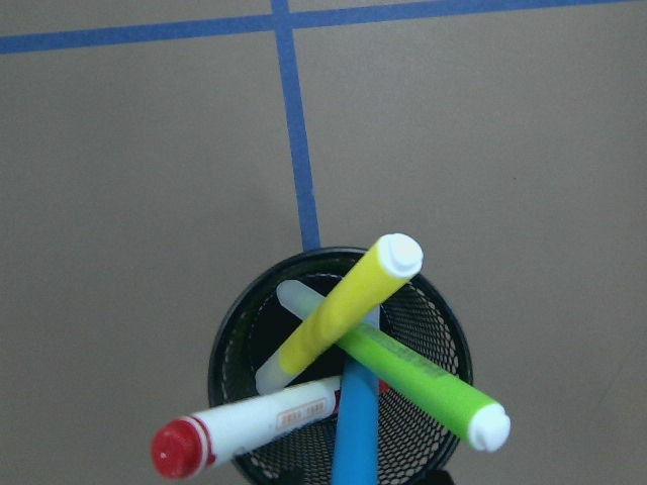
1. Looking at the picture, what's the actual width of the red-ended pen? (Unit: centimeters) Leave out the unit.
1.4
